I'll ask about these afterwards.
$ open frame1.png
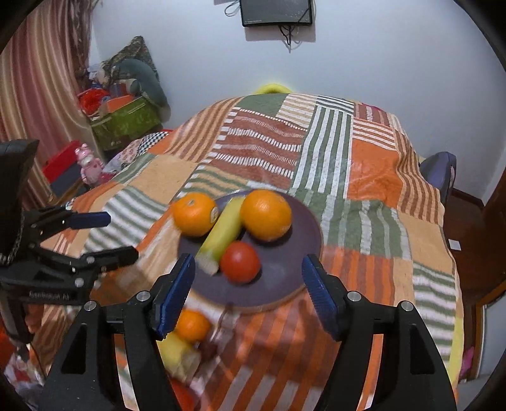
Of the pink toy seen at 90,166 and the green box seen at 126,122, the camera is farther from the green box.
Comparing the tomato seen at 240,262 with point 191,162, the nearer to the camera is the tomato seen at 240,262.
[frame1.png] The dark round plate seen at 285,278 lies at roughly 213 mm from the camera.
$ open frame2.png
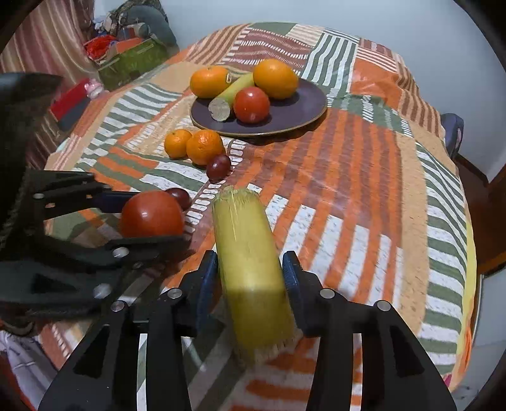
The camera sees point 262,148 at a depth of 195 mm.
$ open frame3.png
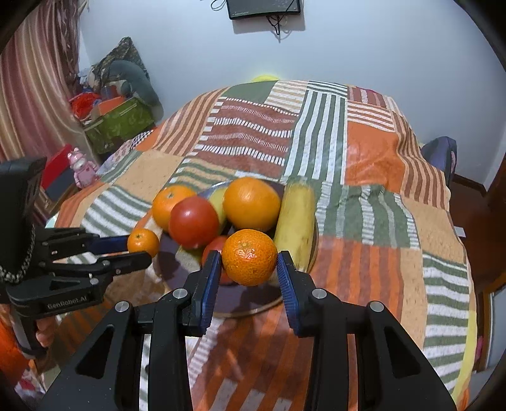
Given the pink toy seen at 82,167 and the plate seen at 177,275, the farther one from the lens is the pink toy.
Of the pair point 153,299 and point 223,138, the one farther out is point 223,138.
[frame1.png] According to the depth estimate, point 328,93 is 965 mm from the camera.
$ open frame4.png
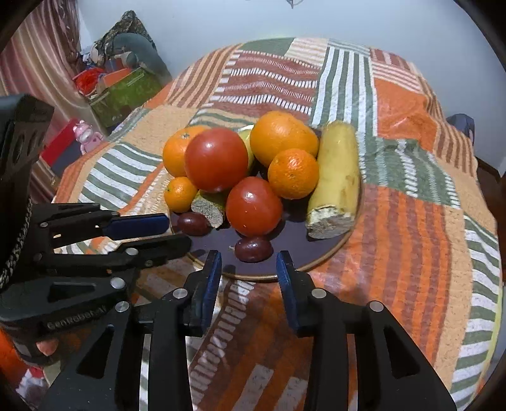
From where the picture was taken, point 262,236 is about 149 mm away.
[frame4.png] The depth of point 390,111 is 216 mm.
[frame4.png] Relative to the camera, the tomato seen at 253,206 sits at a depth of 138 mm.
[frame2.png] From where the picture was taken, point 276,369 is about 89 mm away.
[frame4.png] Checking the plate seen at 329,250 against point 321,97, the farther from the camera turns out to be point 321,97.
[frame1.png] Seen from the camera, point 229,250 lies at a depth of 213 mm.
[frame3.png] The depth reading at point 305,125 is 356 mm.
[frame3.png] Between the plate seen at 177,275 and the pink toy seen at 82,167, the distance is 886 mm.
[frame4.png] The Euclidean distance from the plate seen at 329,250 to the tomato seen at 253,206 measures 62 mm.
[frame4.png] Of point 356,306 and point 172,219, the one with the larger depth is point 172,219.
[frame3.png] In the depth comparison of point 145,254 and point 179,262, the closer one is point 145,254.
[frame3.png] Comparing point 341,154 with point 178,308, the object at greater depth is point 341,154.
